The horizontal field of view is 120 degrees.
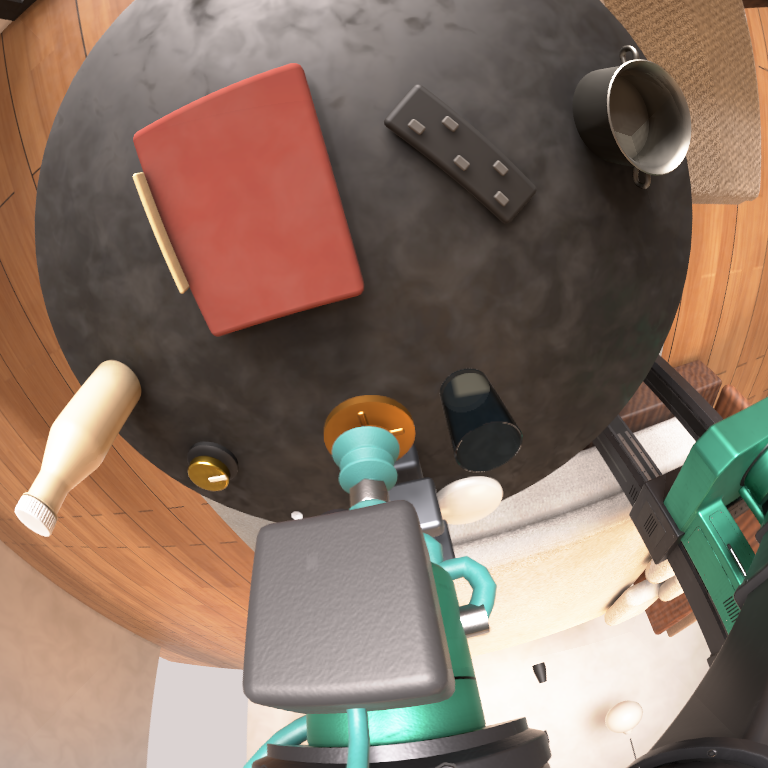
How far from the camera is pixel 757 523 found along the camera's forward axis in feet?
3.465

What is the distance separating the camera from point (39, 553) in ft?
7.521

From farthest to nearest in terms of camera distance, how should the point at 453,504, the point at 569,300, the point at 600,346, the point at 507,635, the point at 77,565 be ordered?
the point at 77,565
the point at 507,635
the point at 453,504
the point at 600,346
the point at 569,300

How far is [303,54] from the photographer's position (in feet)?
0.699

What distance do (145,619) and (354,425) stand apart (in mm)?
4987

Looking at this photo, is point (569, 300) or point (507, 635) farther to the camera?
point (507, 635)

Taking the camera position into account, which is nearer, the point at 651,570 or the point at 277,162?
the point at 277,162

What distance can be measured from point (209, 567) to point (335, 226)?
2.744 meters

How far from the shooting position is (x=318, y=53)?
0.214 metres

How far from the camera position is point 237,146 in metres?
0.236

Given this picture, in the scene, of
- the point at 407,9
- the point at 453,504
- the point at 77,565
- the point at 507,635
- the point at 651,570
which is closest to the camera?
the point at 407,9

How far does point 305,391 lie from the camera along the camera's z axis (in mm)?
415

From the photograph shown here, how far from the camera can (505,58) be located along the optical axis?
22.2cm

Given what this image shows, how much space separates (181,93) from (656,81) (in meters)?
0.435

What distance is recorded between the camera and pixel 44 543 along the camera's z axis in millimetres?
2149

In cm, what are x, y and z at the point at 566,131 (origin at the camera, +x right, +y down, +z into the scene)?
(17.5, -24.3, 26.3)

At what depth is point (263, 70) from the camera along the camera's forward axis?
217 millimetres

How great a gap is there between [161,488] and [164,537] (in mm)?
596

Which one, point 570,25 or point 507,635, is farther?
point 507,635

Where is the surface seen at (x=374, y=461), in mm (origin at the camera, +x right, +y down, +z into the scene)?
(-3, 25, 117)

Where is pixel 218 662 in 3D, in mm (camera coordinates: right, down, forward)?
(-2812, 4731, 4508)

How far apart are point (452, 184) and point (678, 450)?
1611 mm

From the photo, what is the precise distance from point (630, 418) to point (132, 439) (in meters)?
1.731
